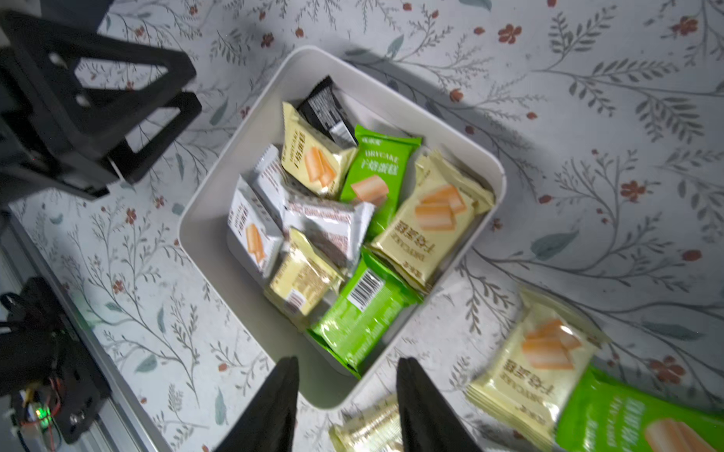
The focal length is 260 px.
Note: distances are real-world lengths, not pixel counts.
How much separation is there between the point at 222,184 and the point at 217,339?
14.3cm

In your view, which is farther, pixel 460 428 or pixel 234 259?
pixel 234 259

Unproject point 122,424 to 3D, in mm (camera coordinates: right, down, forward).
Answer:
(-255, 197, 266)

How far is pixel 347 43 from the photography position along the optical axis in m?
0.258

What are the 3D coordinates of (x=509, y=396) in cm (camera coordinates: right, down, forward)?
(9.7, 10.5, 17.8)

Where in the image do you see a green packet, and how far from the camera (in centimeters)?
[360, 312], 18.4 centimeters

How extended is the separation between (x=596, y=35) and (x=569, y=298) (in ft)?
0.615

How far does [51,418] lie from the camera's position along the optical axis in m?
0.270

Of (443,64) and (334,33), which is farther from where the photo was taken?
(334,33)

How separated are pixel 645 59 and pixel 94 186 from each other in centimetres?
39.1

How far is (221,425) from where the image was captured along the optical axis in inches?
9.41

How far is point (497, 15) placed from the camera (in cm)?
22.6

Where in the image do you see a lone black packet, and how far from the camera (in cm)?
(325, 109), 23.0 cm

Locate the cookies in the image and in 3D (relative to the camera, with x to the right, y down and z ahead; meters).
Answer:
(331, 228), at (-0.023, 0.001, 0.194)

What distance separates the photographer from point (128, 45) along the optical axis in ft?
0.480

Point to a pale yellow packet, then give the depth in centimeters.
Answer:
(541, 357), 17.5 centimeters

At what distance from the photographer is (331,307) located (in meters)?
0.189

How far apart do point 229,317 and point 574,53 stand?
0.365 meters

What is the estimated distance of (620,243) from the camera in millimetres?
186

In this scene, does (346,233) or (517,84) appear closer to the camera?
(346,233)

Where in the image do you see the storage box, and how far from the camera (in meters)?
(247,131), 0.212 meters

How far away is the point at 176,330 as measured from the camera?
0.264 metres
